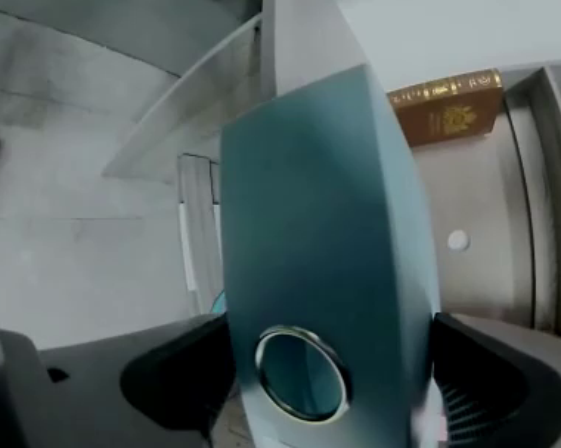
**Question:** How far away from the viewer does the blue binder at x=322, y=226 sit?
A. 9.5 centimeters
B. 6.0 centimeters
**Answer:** B

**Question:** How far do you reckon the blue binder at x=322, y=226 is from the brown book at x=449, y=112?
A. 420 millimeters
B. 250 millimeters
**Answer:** A

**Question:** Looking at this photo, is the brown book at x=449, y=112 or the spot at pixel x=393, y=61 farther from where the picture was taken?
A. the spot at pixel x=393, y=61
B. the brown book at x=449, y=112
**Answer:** A

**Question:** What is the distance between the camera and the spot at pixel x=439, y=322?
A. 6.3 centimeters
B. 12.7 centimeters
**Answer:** A

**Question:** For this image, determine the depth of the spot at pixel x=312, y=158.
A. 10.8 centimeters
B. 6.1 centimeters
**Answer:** B

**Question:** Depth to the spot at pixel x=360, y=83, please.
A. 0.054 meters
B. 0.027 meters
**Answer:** A

